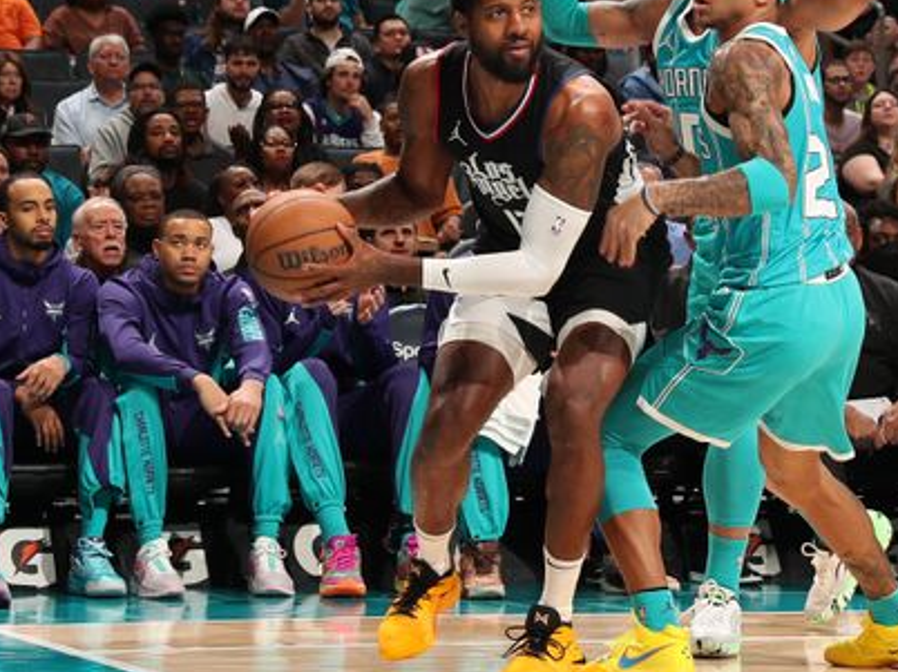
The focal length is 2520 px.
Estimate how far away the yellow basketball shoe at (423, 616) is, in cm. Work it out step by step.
Opposite edges: (439, 571), (394, 661)
True size across the view: about 26.3 cm
Apparent size = sqrt((439 - 394)^2 + (661 - 571)^2) = 101 px
Distance from the camera = focal length * true size / apparent size = 2520 * 26.3 / 101 = 656.2 cm
